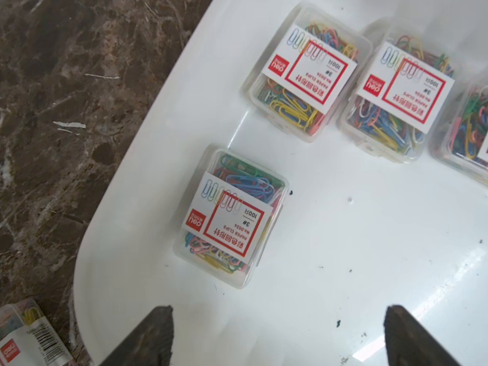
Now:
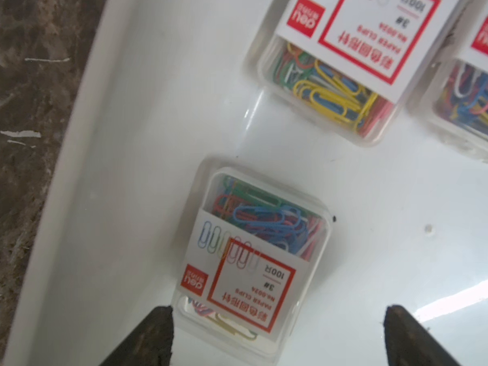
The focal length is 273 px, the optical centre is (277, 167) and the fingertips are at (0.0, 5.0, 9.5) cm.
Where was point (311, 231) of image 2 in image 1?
[275, 194]
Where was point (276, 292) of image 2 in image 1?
[251, 227]
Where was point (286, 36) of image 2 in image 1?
[267, 74]
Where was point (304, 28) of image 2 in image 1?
[277, 71]
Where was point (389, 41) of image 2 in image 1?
[322, 82]
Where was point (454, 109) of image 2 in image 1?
[359, 123]
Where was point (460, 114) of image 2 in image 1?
[362, 125]
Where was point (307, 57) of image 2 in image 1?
[278, 87]
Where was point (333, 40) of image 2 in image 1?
[293, 78]
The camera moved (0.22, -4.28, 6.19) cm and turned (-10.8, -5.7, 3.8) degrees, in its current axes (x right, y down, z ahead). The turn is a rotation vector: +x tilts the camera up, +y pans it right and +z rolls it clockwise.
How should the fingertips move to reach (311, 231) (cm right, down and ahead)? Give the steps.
Same point in image 1: (275, 194)
Lens distortion: small
Corrected for the turn = (275, 194) rotated by (10.8, 5.7, -3.8) degrees = (302, 142)
Parallax in y = 142 - 231 = -89 px
Pixels from centre = 142 - 167 = -25 px
Depth = (focal length × move down - pixels from centre × move ahead) / parallax = (273 × (-4.28) - (-25) × 6.19) / (-89) = (-1168.44 - (-154.75)) / (-89) = -1013.69 / (-89) = 11.4 cm
Right of the camera ≈ 1.4 cm
Down from the camera ≈ 2.5 cm
Offset = (right, down, depth) - fingertips = (1.4, 2.5, 11.4) - (0.0, 5.0, 9.5) = (1.4, -2.5, 1.9) cm
Between the fingers? no
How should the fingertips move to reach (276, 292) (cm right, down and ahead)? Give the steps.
Same point in image 1: (251, 227)
Lens distortion: small
Corrected for the turn = (251, 227) rotated by (10.8, 5.7, -3.8) degrees = (281, 175)
Parallax in y = 175 - 292 = -117 px
Pixels from centre = 175 - 167 = 8 px
Depth = (focal length × move down - pixels from centre × move ahead) / parallax = (273 × (-4.28) - 8 × 6.19) / (-117) = (-1168.44 - 49.52) / (-117) = -1217.96 / (-117) = 10.4 cm
Right of the camera ≈ 0.0 cm
Down from the camera ≈ 4.5 cm
Offset = (right, down, depth) - fingertips = (0.0, 4.5, 10.4) - (0.0, 5.0, 9.5) = (0.0, -0.5, 0.9) cm
Between the fingers? maybe
